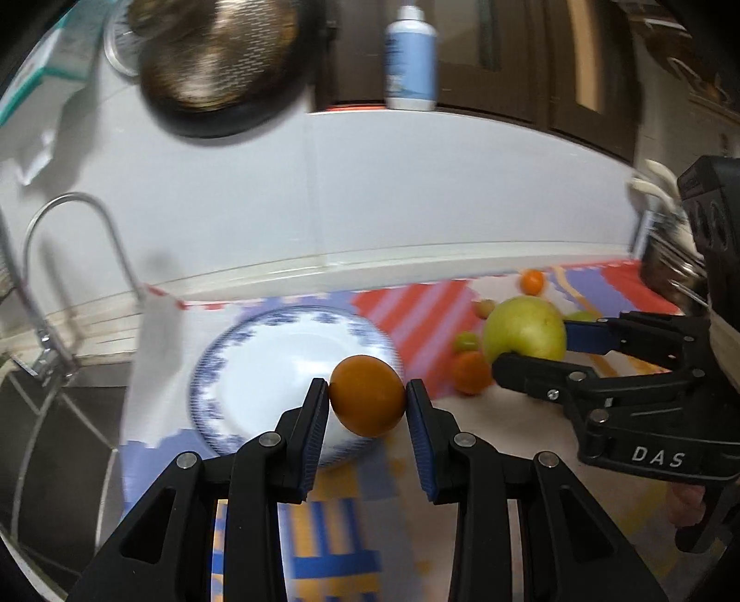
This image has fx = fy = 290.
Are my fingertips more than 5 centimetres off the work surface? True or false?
true
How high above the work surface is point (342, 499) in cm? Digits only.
0.0
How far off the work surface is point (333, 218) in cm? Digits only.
10.6
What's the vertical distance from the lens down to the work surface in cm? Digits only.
22.2
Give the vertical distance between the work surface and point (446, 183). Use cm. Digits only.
14.7
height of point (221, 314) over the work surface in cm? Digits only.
1.7
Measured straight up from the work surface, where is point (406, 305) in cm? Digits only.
0.0
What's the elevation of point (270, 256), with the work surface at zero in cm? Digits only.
6.5
